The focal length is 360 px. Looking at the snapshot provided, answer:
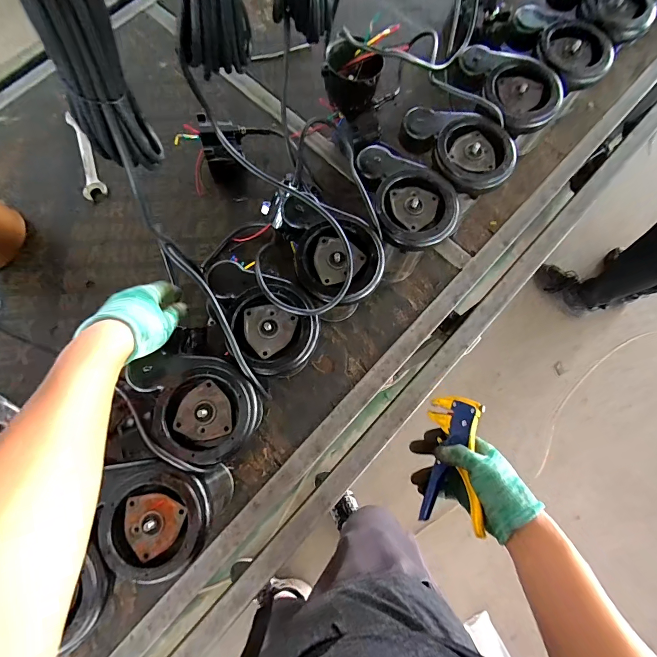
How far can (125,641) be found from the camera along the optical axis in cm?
51.6

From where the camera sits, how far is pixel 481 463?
1.401 feet

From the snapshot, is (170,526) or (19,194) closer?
(170,526)

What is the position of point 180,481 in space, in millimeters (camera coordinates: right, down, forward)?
(-166, 172, 399)

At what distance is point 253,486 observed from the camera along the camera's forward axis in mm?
568

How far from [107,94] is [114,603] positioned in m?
0.651

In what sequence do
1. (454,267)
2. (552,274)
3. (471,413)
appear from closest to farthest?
(471,413) < (454,267) < (552,274)

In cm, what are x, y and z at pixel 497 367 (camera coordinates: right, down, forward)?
(66.4, 15.4, 139.4)

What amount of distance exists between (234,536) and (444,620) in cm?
31.5

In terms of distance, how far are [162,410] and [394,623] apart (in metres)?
0.377

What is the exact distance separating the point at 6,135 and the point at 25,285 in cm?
32.4

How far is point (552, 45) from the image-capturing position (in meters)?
0.560

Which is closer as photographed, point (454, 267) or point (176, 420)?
point (176, 420)

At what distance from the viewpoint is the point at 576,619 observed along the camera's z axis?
36.7 cm

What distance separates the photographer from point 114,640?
0.513 meters

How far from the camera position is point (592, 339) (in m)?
1.396

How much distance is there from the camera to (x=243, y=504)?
22.06 inches

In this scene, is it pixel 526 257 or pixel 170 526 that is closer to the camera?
pixel 170 526

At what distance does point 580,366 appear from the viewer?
1380mm

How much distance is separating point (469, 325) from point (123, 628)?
0.716m

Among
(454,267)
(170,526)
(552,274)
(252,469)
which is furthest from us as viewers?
(552,274)

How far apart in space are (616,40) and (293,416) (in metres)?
0.792

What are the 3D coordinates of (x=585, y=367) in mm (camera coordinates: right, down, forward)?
(995, 152, 1376)
